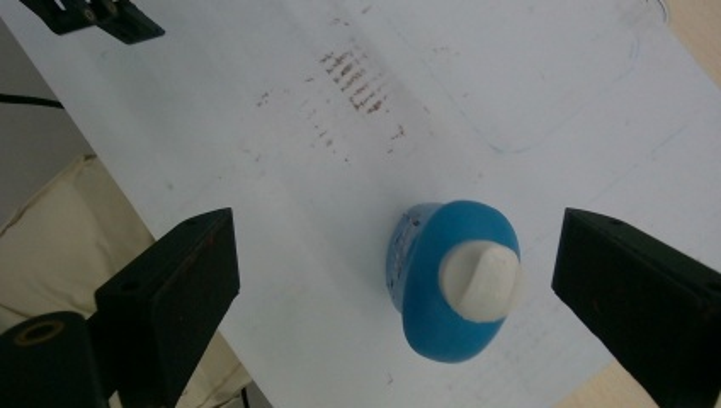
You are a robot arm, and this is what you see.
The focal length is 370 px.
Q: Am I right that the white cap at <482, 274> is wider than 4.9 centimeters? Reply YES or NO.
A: NO
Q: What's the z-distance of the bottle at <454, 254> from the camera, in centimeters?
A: Depth: 15.8 centimeters.
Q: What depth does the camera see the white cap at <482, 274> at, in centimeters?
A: Looks like 14.9 centimeters.
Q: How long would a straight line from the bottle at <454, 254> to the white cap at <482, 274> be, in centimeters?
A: It comes to 1.4 centimeters.
